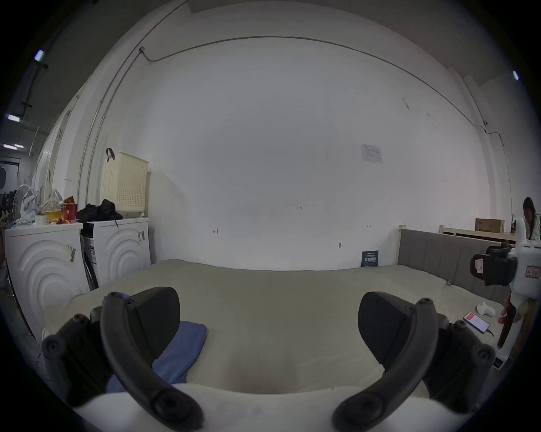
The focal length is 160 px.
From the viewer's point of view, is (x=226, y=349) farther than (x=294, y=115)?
No

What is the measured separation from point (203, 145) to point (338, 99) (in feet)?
3.298

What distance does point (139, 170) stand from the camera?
2.843ft

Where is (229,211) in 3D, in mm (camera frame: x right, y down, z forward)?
(-248, -35, 943)

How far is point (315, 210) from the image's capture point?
0.929 metres

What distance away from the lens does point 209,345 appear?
315 mm

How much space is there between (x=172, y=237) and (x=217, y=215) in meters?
0.378

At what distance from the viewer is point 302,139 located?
905mm

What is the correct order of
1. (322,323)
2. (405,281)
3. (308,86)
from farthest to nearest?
(308,86) > (405,281) > (322,323)

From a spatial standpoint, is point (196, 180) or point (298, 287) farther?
point (196, 180)

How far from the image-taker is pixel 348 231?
93.0cm

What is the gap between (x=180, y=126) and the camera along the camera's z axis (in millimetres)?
918

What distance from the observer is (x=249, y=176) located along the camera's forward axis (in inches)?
36.54

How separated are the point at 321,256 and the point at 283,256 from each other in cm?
23.8

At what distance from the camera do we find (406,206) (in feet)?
2.992

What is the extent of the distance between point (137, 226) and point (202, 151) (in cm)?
67.0

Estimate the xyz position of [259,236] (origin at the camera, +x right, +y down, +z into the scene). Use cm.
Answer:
(-6.9, 11.9, 94.8)

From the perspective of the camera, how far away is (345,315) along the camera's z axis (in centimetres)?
44.3

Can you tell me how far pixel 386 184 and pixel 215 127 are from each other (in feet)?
4.013

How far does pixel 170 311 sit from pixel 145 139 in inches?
57.17

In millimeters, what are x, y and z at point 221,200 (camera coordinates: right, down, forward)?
(-298, -97, 941)

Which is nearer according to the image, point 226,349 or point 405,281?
point 226,349

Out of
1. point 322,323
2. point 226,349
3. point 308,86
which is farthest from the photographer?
point 308,86
